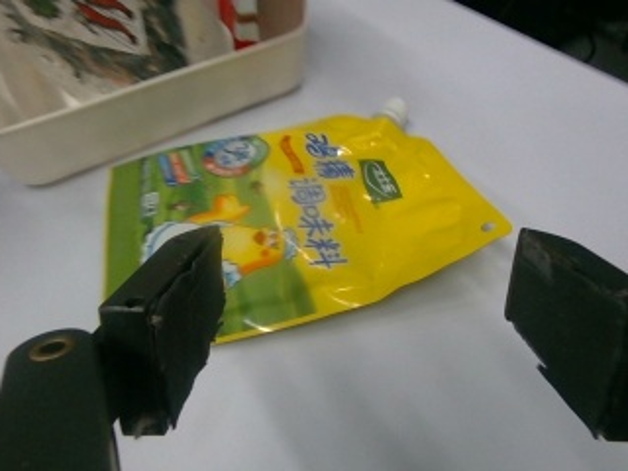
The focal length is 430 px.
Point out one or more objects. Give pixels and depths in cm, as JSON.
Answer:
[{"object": "yellow spouted pouch", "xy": [318, 226], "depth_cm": 22.6}, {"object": "cream box", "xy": [134, 108], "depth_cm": 26.0}]

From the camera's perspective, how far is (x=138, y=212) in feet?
0.768

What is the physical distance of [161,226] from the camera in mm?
226

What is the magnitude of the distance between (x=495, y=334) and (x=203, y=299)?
0.165 metres

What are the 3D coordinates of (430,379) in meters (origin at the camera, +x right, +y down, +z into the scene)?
(0.053, 0.065, 0.191)

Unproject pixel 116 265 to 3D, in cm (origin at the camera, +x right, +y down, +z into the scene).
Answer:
(-10.0, 1.6, 21.8)

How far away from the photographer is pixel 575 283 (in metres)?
0.075

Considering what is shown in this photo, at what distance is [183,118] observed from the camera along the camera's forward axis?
11.25 inches

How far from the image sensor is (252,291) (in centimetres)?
20.4

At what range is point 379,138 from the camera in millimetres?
273

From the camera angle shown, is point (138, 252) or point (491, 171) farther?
point (491, 171)

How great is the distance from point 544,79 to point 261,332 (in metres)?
0.296

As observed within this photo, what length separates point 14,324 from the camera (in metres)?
0.218

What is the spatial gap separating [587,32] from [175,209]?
71.86 inches

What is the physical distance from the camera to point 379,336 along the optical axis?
20.5 centimetres

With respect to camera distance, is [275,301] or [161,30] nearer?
[275,301]

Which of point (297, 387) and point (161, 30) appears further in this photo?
point (161, 30)

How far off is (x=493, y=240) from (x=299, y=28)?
0.203 meters
